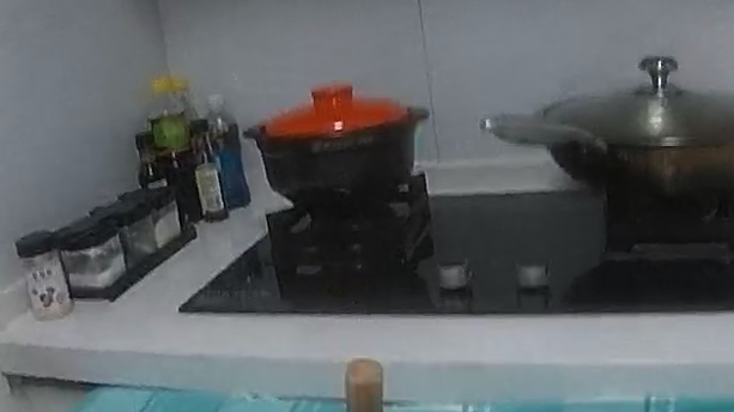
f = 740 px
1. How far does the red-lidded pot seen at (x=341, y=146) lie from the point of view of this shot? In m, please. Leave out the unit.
0.902
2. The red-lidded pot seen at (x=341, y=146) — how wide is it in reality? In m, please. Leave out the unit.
0.199
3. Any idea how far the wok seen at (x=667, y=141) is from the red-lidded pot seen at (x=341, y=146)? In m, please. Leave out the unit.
0.391
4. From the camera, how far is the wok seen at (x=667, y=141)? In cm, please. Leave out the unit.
72.1
